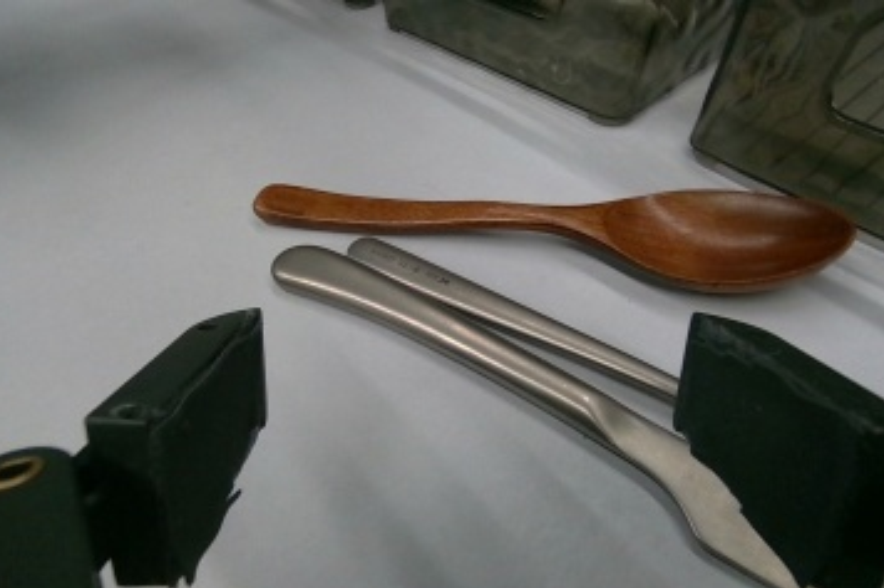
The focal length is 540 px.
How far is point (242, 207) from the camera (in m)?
0.200
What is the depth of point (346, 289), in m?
0.163
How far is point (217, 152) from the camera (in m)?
0.224
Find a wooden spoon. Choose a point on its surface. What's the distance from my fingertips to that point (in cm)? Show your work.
Where the fingertips would meet: pixel (458, 339), depth ≈ 11.2 cm
Wooden spoon: pixel (587, 224), depth ≈ 16.5 cm
Ahead = object depth − fingertip depth = 16.5 − 11.2 = 5.3 cm
Right of the fingertips ≈ 4.4 cm
Down from the fingertips ≈ -3.1 cm
Distance = √(ahead² + right² + down²) = √(5.3² + 4.4² + (-3.1)²) = 7.6 cm
